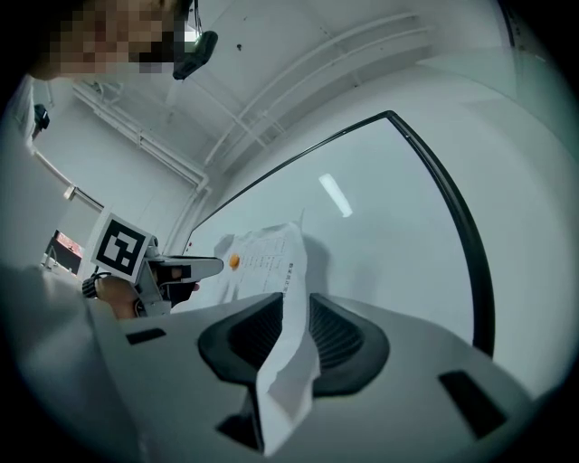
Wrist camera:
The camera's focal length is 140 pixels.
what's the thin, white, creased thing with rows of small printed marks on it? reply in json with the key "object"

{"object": "sheet of paper"}

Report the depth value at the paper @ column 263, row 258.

21.0 centimetres

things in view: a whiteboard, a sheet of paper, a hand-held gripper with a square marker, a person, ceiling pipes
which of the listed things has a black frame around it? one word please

whiteboard

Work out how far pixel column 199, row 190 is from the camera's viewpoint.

191.6 centimetres

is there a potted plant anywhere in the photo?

no, none in view

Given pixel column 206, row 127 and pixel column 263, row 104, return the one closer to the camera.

Pixel column 263, row 104

